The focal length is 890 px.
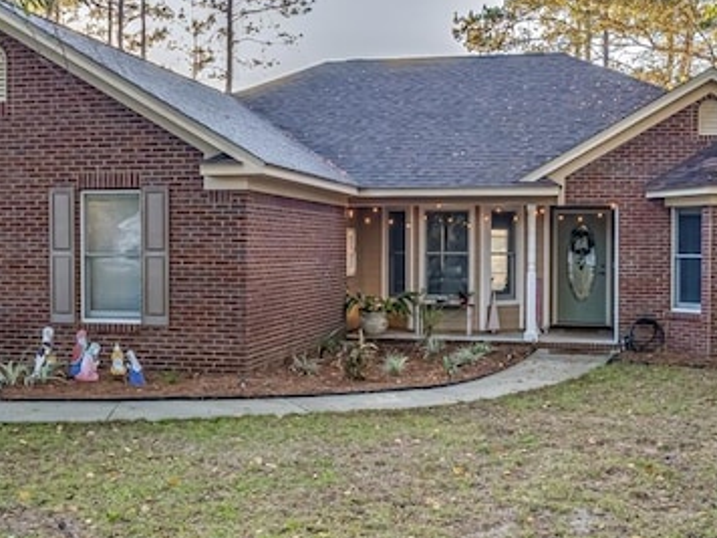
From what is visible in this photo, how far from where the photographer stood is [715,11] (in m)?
19.7

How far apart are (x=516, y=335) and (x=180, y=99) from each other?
6.61m

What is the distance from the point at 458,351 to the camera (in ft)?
43.4

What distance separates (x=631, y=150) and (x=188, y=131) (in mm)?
7183

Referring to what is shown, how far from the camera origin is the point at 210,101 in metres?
14.0

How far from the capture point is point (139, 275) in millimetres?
11081

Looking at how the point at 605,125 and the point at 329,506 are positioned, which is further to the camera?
the point at 605,125

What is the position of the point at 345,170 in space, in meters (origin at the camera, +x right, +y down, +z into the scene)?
(-0.22, -1.64, 14.91)

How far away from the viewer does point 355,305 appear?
1468cm

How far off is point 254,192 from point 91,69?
2.47 meters

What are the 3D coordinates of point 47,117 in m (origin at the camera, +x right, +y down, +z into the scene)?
(-3.94, -1.90, 11.25)

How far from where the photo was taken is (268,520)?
18.0 feet

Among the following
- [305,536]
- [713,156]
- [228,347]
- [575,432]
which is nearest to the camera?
[305,536]

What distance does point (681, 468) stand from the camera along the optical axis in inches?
273

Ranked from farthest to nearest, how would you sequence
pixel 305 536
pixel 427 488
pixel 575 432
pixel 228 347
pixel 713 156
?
pixel 713 156 > pixel 228 347 > pixel 575 432 > pixel 427 488 > pixel 305 536

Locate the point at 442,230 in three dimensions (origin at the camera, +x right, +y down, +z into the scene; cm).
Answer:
(143, -65, 1526)

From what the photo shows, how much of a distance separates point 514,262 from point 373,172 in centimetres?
289

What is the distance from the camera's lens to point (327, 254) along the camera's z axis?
13.8 meters

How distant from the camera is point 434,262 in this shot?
15275 mm

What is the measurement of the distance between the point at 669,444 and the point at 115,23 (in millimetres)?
20765

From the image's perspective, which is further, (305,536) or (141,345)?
(141,345)

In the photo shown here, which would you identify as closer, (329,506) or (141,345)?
(329,506)

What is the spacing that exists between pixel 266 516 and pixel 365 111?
12.6 metres
